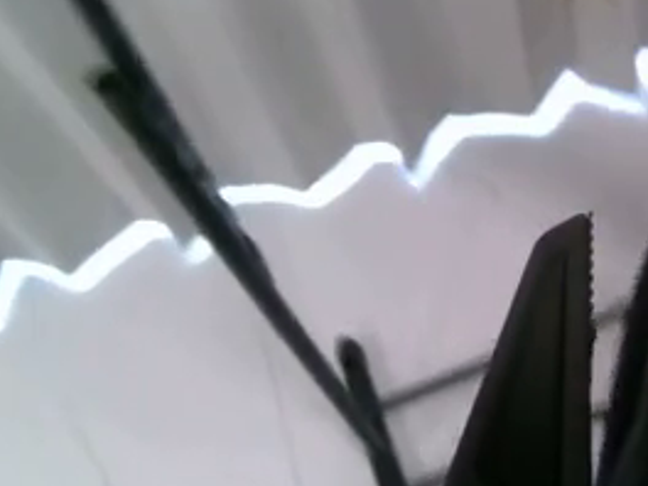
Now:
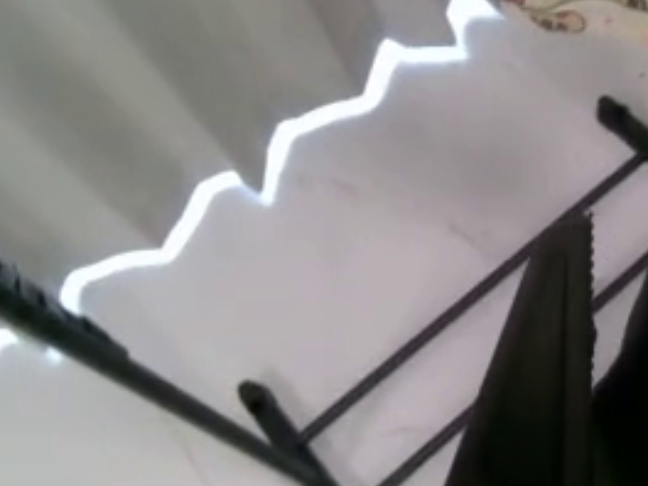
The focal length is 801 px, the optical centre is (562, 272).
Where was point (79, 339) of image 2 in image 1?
[240, 251]
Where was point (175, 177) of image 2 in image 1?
[345, 135]
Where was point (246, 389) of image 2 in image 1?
[344, 344]
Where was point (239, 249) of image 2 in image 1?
[379, 217]
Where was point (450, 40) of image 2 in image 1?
[631, 88]
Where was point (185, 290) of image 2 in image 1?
[321, 239]
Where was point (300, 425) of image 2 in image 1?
[382, 394]
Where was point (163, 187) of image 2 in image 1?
[331, 141]
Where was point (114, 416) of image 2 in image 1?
[224, 330]
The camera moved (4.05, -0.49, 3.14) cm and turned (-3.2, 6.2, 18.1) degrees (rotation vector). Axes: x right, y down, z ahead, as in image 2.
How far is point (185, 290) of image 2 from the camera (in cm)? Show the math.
Match in image 1: (321, 239)
Lens distortion: small
Without the rotation = (321, 239) rotated by (3.2, -6.2, -18.1) degrees = (219, 286)
Disparity in x = 219 - 185 = 34 px
Pixels from centre = 219 - 562 = -343 px
Depth = (focal length * move right - pixels from centre * move ahead) / disparity = (801 * 4.05 - (-343) * 3.14) / 34 = (3244.05 - (-1077.02)) / 34 = 4321.07 / 34 = 127.1 cm
